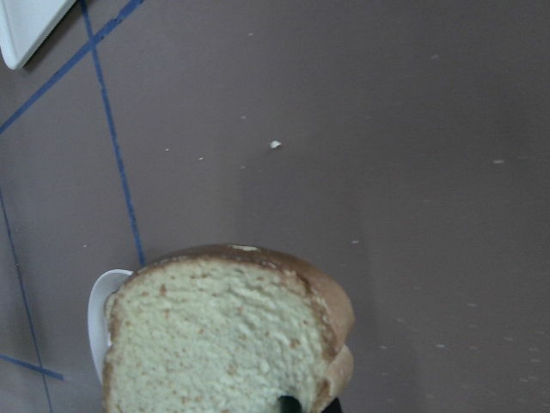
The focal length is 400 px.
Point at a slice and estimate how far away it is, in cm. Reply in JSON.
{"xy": [222, 329], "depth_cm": 12.7}
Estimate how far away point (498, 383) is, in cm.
20.7
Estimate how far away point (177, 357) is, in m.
0.131
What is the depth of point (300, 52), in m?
0.254
